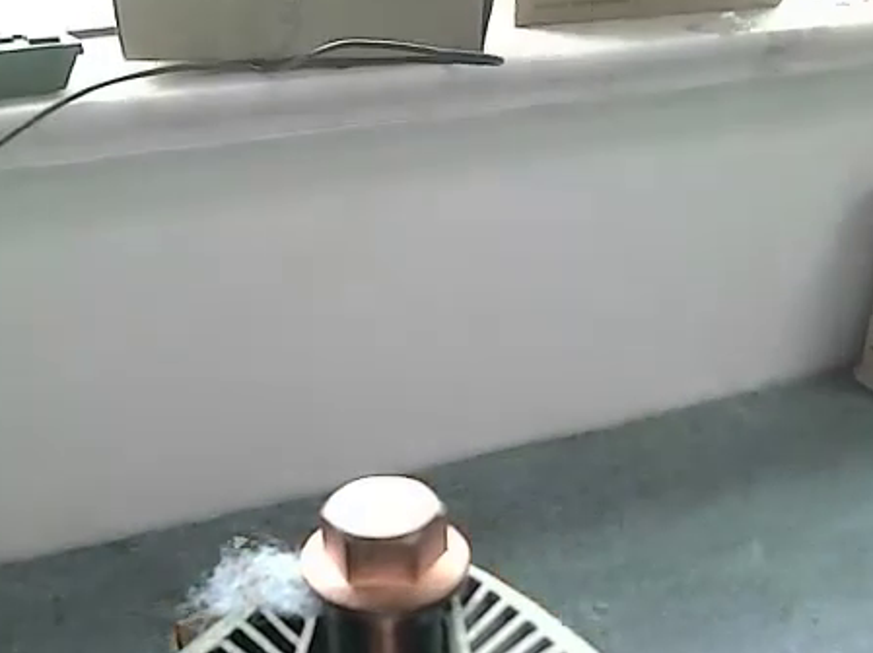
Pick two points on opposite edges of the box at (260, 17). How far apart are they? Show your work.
True span ≈ 18.1 cm
Endpoints: (117, 17), (487, 17)
Apparent span = 487 - 117 = 370 px
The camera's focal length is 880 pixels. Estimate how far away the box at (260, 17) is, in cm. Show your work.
Depth = focal length · true span / apparent span = 880 · 18.1 / 370 = 43.0 cm
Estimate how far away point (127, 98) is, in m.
0.400
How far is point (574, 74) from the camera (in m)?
0.482
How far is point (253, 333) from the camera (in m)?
0.521
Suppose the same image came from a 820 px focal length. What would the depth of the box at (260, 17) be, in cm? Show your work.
Depth = focal length · true span / apparent span = 820 · 18.1 / 370 = 40.1 cm
